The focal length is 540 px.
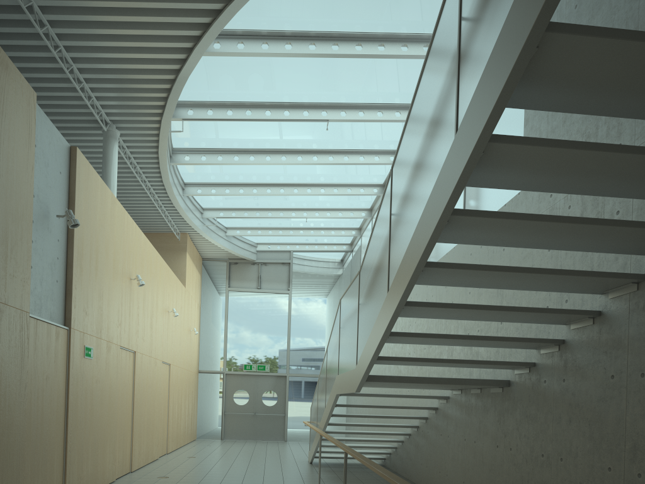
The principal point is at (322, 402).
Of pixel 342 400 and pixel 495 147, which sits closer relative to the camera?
pixel 495 147

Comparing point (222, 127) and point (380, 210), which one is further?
point (222, 127)

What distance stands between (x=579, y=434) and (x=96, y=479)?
5903 millimetres

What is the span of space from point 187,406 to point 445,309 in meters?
11.8

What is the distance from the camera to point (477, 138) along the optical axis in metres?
2.29

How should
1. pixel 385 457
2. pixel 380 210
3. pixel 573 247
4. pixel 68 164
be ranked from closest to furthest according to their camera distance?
1. pixel 573 247
2. pixel 380 210
3. pixel 68 164
4. pixel 385 457

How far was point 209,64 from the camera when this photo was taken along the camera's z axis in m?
7.32

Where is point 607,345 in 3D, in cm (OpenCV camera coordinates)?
(206, -41, 387)

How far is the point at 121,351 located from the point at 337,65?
5185 mm

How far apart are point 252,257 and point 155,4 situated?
11.3 m

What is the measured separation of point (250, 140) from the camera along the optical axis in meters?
9.68

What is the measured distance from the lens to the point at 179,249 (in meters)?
13.8

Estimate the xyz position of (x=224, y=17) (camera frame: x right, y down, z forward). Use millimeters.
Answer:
(-1031, -4044, 5634)

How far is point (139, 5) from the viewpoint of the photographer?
5452mm

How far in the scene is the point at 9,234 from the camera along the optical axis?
4619 mm

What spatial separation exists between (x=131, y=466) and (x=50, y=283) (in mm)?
4099

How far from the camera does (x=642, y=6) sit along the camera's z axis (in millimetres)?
3607

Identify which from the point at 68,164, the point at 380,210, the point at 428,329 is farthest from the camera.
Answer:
the point at 428,329

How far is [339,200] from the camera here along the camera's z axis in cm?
1307

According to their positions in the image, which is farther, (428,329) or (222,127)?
(222,127)

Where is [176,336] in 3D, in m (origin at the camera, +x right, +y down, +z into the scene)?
(-3.47, -1.56, 12.73)

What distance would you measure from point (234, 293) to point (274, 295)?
129 centimetres

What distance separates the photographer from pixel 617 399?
3736 millimetres
